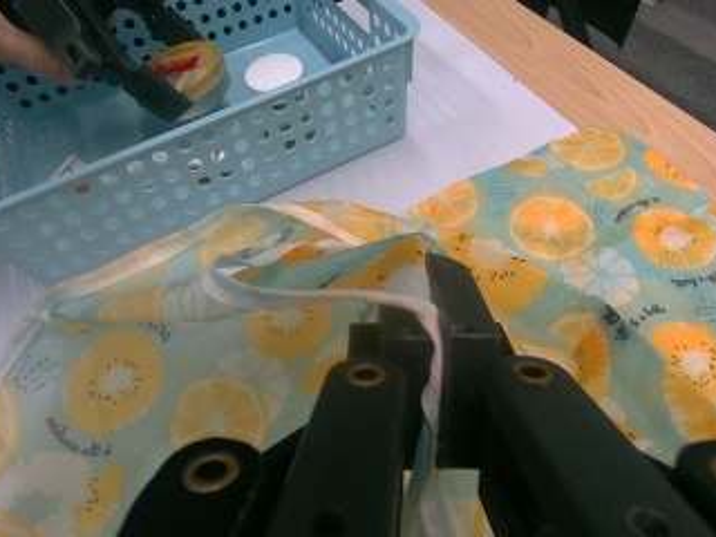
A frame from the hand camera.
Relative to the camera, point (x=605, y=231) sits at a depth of 28.9 centimetres.
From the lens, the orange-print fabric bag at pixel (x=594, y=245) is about 28.5 centimetres away.
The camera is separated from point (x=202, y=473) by 5.8 centimetres.
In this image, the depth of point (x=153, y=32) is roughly 38.3 centimetres.
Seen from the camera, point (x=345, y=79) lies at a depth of 29.9 centimetres.
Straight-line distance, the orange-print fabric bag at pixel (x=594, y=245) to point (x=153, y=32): 35.9 centimetres.
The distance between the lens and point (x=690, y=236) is 27.6 centimetres.
